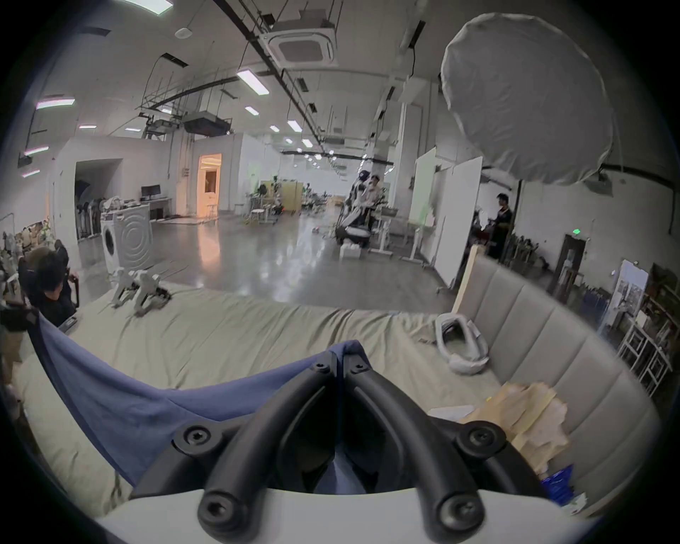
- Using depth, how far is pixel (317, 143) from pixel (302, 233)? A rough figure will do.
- The direct distance between pixel (317, 143) and pixel (302, 233) works out to 410 cm.
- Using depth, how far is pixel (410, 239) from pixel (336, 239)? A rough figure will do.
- The direct distance between pixel (410, 239) and pixel (336, 239) works out to 207 cm.
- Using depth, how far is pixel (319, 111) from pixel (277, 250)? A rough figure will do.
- The direct distance between pixel (319, 111) and pixel (277, 250) works out to 586 cm.
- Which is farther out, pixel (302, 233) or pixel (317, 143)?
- Of the pair pixel (302, 233) and pixel (317, 143), the one farther out is pixel (317, 143).
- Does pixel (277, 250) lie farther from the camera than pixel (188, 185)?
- No.
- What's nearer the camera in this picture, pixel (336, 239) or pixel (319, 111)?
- Between pixel (336, 239) and pixel (319, 111), the one more in the foreground is pixel (336, 239).
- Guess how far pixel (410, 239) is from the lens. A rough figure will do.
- From where the picture was taken, pixel (410, 239) is about 504 cm away.
